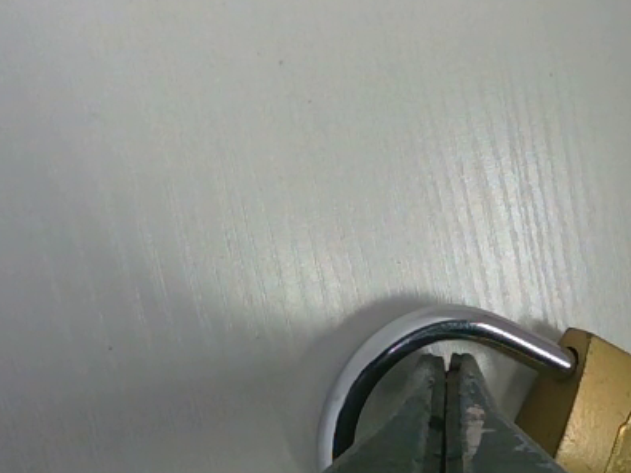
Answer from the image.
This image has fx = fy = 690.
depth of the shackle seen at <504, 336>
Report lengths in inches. Maybe 5.8 inches.
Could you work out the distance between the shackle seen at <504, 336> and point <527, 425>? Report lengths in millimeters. roughly 23 millimeters
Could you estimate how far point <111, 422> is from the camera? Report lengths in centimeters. Close to 12.9 centimeters.
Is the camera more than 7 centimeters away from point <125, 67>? yes
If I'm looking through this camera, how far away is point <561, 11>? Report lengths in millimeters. Depth: 157 millimeters.
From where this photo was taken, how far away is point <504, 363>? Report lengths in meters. Its depth is about 0.155 meters.
